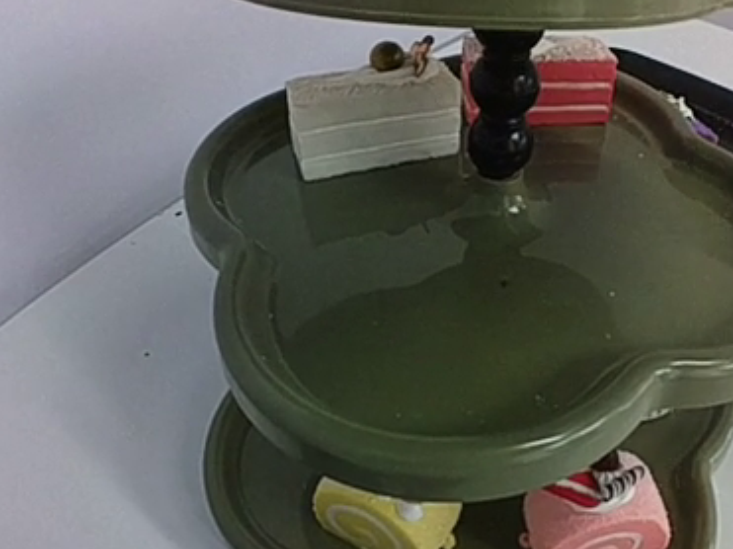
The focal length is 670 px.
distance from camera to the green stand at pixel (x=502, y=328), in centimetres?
about 20.3 cm
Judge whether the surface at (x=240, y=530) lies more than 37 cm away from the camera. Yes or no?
no
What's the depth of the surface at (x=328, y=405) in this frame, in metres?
about 0.183 m
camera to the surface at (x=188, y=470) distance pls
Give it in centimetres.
about 33.5 cm
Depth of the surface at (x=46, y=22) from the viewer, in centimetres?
about 40.1 cm
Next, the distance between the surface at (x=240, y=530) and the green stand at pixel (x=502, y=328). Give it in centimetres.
about 17.2 cm
